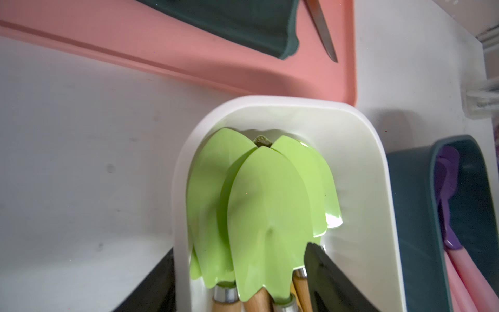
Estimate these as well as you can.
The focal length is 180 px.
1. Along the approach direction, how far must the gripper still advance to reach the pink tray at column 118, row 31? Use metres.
Around 0.086 metres forward.
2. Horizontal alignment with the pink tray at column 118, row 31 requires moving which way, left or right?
Left, I think.
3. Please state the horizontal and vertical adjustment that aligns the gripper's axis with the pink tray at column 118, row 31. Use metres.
Shift 0.092 metres left and 0.104 metres up.
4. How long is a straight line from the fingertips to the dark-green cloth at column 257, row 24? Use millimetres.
The gap is 182 millimetres.
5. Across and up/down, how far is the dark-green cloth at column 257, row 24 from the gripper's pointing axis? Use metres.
Go 0.011 metres right and 0.115 metres up.
